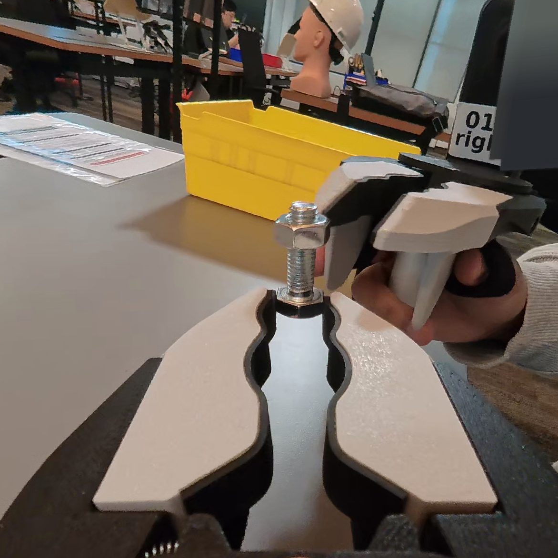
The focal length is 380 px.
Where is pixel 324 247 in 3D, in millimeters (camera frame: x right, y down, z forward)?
(22, -13, 175)

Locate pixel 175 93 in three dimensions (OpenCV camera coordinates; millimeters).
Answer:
(-282, -513, 1174)

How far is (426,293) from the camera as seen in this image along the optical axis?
0.494ft

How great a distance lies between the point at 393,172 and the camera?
176 millimetres

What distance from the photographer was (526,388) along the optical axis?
57.88 inches

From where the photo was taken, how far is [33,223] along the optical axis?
387 mm

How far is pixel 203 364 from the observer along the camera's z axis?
0.09 metres

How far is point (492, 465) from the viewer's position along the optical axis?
63mm

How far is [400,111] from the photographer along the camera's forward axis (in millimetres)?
1619

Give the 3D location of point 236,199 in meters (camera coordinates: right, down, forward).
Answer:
(-0.051, -0.096, 0.504)

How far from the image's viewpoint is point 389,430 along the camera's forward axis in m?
0.07

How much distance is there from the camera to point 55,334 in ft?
0.85
